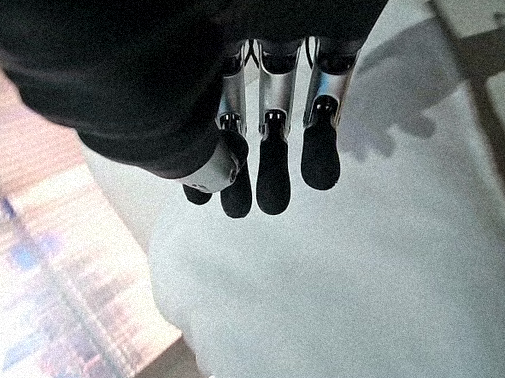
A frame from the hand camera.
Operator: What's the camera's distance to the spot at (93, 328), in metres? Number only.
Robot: 1.068
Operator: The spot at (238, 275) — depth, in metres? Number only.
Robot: 0.293
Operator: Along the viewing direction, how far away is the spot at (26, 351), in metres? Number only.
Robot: 0.956
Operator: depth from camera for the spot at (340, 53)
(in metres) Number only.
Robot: 0.119
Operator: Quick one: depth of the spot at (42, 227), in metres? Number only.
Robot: 1.109
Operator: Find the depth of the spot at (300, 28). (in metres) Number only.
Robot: 0.085
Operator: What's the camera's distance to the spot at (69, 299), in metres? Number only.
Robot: 1.063
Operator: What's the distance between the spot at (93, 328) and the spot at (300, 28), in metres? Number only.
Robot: 1.344
